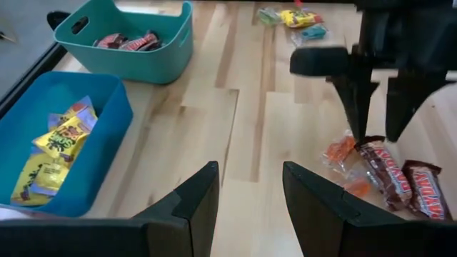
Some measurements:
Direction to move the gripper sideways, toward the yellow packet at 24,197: left.
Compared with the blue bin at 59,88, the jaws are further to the right in the image.
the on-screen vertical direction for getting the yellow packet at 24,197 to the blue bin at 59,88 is up
